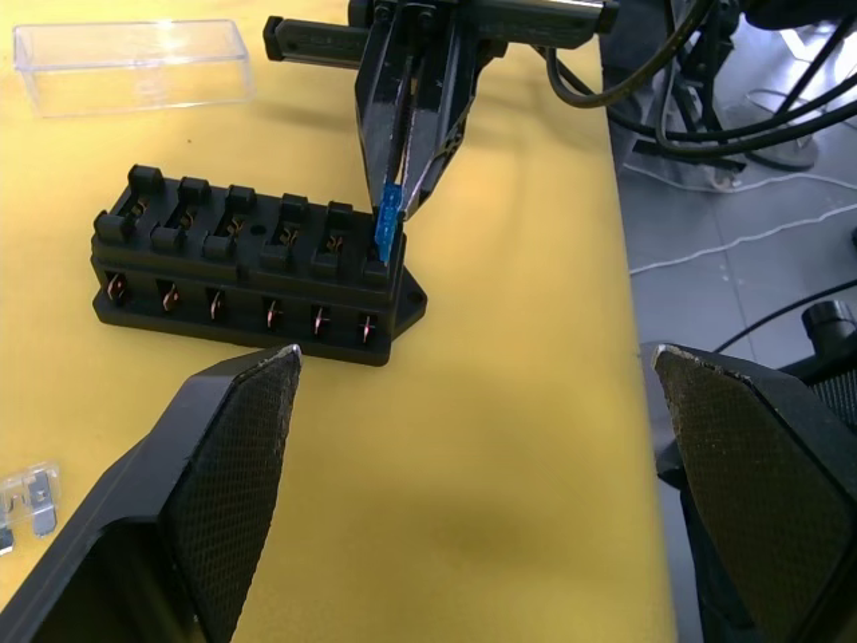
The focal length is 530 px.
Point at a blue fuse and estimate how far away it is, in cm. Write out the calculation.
Position in the image: (391, 201)
Edge pixels: (380, 259), (394, 184)
Size in the image = √((394 - 380)² + (259 - 184)²) = 76 px
Real size ≈ 2.2 cm
Depth = focal length × real size / size in the image = 530 × 2.2 / 76 = 15.3 cm
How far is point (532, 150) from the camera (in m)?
0.281
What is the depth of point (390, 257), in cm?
15.7
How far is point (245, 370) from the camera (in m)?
0.080
